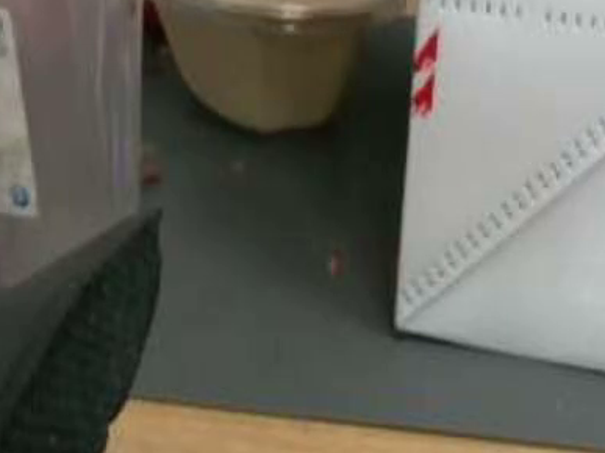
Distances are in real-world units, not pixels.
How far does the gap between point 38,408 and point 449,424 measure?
0.192m

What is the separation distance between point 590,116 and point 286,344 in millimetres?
131

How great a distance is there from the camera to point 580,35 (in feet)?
0.771

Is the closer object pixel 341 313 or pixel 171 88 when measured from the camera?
pixel 341 313

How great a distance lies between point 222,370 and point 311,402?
3.6 centimetres

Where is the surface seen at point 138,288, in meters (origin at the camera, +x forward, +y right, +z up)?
(0.116, -0.024, -0.007)

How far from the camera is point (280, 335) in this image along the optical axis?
0.298 m

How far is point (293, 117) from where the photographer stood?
42.4cm

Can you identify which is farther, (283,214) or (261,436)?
(283,214)

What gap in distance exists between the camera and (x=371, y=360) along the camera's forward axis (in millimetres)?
286

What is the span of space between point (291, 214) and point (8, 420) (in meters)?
0.285

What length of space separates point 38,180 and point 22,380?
220mm

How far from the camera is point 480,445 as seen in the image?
0.836 feet

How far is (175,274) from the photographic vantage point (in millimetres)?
331

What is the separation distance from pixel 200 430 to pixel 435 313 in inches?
3.57

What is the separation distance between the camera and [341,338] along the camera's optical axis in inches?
11.64

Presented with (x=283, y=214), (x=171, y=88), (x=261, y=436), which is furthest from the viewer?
(x=171, y=88)

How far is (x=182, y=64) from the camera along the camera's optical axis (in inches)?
17.37

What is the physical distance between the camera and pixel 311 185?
0.390 m

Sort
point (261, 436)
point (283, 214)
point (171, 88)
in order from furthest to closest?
point (171, 88), point (283, 214), point (261, 436)

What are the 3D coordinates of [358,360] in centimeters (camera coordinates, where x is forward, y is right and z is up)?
(28.6, 2.2, -3.8)

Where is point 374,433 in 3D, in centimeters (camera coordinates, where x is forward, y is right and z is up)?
(26.1, 2.6, -5.4)
